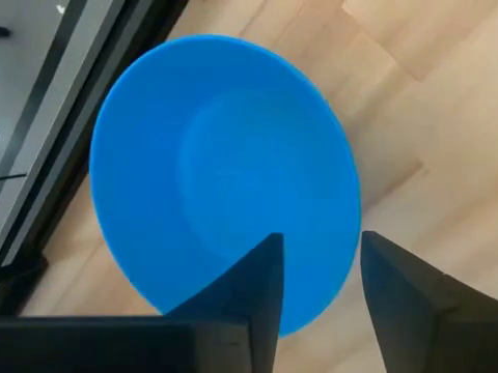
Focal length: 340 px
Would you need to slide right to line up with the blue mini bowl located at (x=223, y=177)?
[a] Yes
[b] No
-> b
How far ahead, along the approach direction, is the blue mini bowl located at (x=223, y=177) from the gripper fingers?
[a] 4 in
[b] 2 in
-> b
